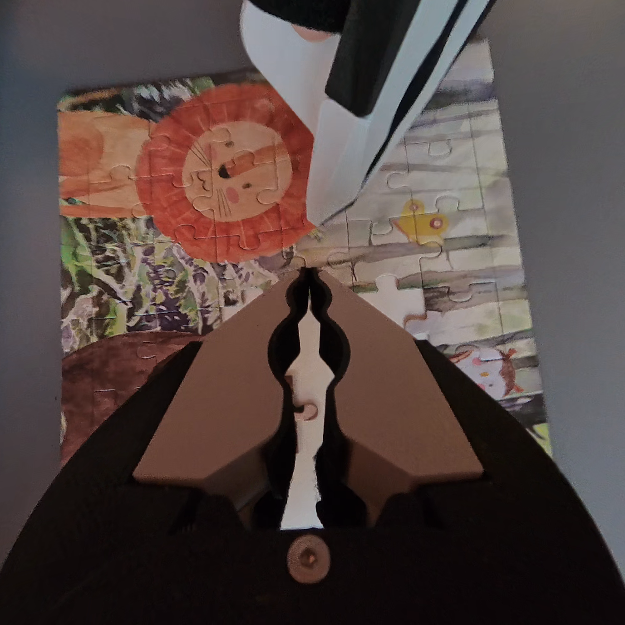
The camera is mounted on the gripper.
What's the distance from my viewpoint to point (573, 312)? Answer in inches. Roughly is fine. Somewhere near 6 in.
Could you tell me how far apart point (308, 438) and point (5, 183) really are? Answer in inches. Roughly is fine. ~8 in
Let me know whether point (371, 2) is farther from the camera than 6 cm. Yes
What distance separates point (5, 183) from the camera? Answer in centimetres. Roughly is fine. 19 cm, roughly.
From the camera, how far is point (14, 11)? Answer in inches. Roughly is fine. 8 in, roughly.
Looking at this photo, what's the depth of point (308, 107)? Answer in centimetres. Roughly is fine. That's 12 cm.
